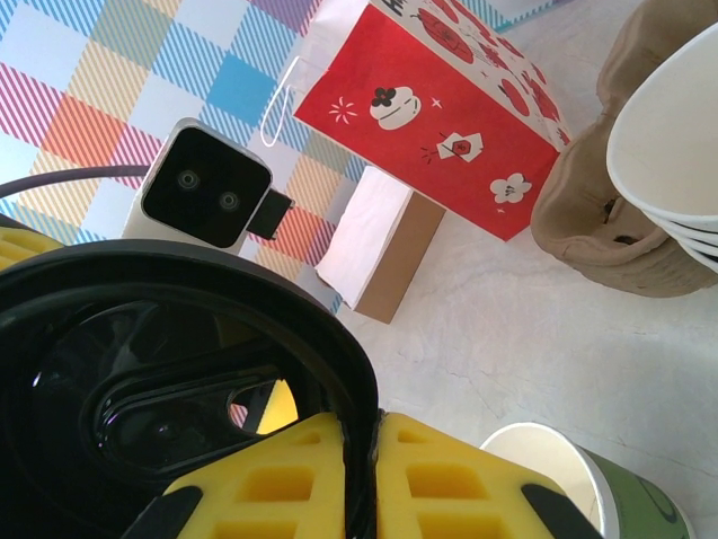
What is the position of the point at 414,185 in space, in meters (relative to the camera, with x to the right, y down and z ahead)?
(0.053, -0.080, 0.425)

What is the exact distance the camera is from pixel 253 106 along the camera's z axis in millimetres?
735

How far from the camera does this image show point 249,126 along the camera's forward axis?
2.422ft

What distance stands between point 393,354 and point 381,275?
0.348 ft

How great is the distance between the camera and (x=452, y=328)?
0.506m

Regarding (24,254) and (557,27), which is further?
(557,27)

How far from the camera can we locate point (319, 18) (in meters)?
0.485

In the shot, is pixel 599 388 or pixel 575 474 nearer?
pixel 575 474

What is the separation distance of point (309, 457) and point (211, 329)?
1.32 inches

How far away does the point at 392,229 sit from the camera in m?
0.591

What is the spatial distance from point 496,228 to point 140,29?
59.7 cm

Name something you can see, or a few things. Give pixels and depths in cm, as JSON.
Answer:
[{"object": "brown cup carrier", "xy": [595, 214], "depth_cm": 31.9}]

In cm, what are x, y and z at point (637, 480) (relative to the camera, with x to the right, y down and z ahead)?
(15.8, 12.0, 25.0)

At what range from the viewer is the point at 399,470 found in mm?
67

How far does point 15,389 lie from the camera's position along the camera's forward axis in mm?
85

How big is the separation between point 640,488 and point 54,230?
748mm

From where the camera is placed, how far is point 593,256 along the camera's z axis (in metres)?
0.269

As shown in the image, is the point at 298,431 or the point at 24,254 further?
the point at 24,254
